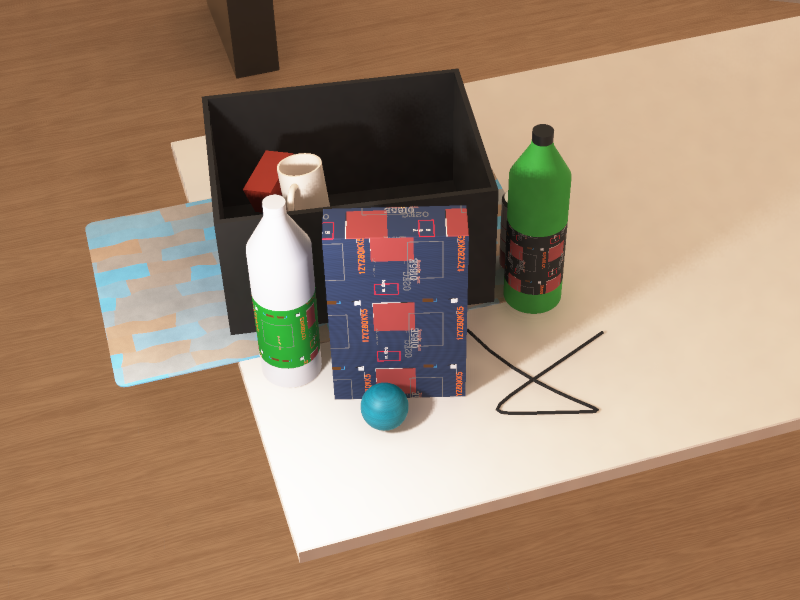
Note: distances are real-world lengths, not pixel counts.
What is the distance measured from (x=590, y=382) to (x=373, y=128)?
54.8cm

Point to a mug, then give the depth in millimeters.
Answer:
(302, 182), 1984 millimeters

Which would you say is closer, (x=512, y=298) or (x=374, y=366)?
(x=374, y=366)

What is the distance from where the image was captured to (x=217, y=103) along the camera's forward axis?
2.110 metres

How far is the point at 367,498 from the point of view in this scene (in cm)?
183.2

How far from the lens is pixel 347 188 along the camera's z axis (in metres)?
2.268

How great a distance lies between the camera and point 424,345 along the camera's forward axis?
1.882m

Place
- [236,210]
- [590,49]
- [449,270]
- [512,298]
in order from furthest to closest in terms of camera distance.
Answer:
[590,49] > [236,210] > [512,298] > [449,270]

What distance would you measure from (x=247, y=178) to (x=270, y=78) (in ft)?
5.799

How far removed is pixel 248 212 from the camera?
2243 millimetres

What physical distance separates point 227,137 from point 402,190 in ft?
1.009

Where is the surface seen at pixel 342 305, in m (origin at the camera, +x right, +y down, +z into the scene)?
(-0.076, 0.007, 1.825)

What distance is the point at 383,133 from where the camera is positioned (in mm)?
2201

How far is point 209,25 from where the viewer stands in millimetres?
4129

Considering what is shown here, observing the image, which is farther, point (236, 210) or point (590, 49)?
point (590, 49)

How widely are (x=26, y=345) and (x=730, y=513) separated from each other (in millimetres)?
1622

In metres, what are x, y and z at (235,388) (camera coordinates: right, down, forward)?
(-0.369, 0.198, 3.085)

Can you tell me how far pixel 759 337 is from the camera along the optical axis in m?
2.029
